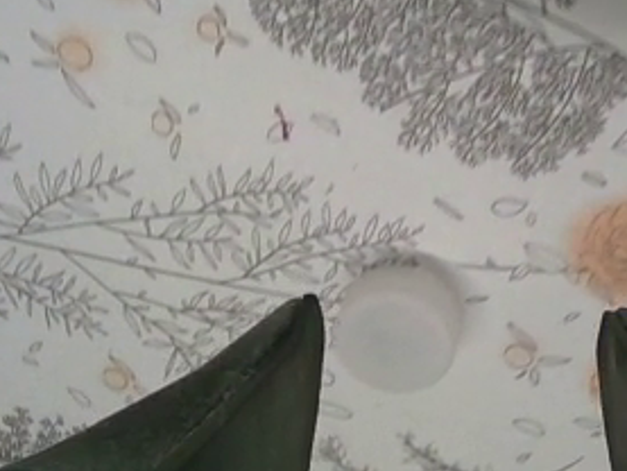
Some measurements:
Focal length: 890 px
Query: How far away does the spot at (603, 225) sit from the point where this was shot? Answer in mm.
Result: 212
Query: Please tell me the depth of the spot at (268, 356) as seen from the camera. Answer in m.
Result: 0.117
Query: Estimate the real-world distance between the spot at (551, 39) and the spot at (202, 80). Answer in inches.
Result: 3.4
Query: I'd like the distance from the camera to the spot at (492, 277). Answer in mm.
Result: 227
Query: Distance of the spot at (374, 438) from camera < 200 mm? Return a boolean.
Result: false
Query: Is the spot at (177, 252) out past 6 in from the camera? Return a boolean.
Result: true
